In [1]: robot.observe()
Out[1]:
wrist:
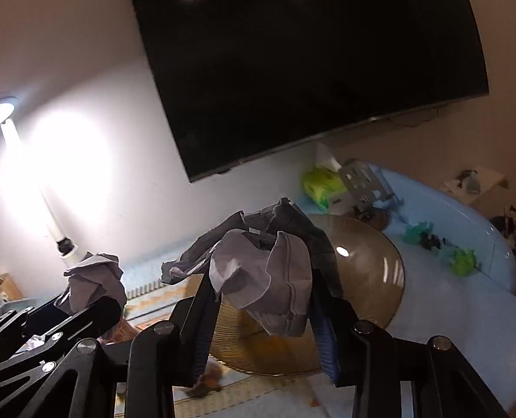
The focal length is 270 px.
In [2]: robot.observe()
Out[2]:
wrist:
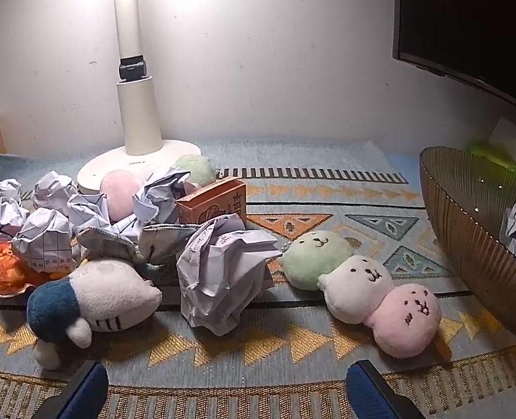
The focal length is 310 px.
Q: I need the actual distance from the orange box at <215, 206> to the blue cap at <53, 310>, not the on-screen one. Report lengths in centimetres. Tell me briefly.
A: Somewhere around 13.4 cm.
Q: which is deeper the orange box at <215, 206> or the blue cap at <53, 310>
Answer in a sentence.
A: I'd go with the orange box.
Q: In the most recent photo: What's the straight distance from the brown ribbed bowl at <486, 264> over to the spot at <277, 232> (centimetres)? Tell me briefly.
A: Best guess: 16.4 cm.
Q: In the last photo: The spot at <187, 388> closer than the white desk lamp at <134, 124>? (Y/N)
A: Y
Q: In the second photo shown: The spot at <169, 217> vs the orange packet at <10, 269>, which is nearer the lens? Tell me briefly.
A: The orange packet at <10, 269>.
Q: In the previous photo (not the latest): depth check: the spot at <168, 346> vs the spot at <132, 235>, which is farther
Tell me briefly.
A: Probably the spot at <132, 235>.
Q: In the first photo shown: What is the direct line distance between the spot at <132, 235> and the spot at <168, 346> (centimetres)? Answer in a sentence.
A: That's roughly 53.2 cm.
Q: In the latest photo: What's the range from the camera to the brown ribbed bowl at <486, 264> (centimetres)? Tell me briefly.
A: Approximately 13.9 cm.
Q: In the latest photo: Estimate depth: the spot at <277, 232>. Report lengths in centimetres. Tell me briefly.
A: Maybe 25.6 cm.
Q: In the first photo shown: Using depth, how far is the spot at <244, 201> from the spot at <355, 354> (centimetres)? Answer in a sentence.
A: I'd say 52.6 cm.
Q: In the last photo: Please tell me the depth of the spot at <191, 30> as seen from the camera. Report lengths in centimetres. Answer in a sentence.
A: Its depth is about 36.7 cm.
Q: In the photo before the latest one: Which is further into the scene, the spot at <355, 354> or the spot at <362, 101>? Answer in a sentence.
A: That would be the spot at <362, 101>.
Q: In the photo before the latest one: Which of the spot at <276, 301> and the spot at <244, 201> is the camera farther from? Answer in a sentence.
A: That's the spot at <244, 201>.
